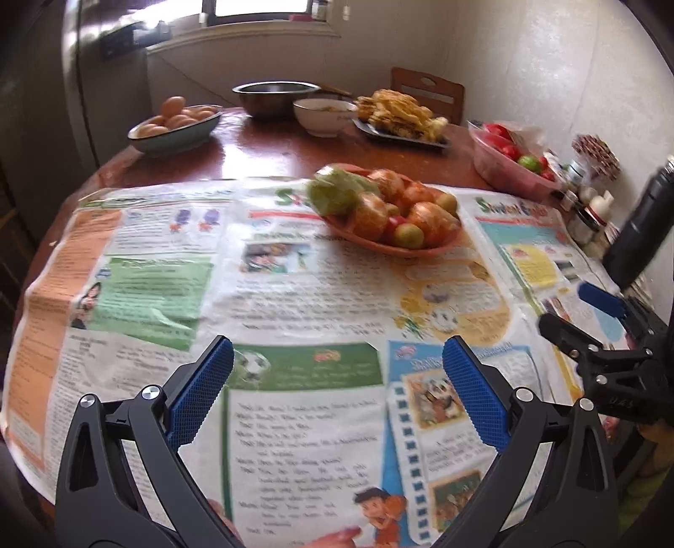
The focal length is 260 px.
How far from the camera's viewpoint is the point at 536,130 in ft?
1.272

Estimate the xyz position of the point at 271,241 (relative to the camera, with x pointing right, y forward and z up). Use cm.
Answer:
(-6.0, 23.1, 2.6)

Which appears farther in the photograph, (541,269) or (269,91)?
(269,91)

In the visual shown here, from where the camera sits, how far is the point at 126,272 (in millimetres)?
184

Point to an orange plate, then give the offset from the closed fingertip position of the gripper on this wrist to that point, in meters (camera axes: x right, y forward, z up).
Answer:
(425, 251), offset (0.075, 0.079, 0.050)

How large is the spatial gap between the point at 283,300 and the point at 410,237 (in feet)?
0.375

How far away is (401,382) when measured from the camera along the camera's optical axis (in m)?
0.159

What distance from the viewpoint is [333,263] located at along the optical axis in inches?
8.77

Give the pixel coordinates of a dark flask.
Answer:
[640, 227]

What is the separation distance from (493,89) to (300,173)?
114.9 cm

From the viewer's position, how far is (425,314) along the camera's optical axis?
19.9cm

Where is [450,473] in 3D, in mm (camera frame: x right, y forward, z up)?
(72, 115, -129)

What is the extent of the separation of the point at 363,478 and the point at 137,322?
0.633 feet

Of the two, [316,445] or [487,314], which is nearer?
[316,445]

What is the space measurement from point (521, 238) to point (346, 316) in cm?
28.9

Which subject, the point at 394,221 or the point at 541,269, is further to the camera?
the point at 541,269

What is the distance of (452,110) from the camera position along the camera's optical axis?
1.044m

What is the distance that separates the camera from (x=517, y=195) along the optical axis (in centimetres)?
36.6

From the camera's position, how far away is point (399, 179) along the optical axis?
0.882ft
